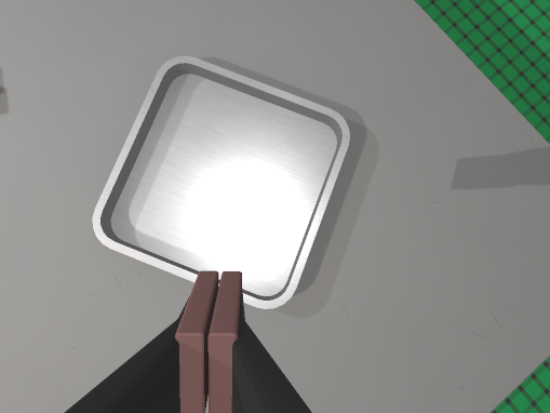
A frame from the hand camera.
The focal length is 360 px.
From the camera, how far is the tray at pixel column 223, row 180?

33.2 centimeters

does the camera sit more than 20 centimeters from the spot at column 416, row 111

Yep

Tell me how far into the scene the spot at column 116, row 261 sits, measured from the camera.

32.4 centimeters

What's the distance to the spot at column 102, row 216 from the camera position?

30.5 centimeters

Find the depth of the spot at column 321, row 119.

33.4 centimeters

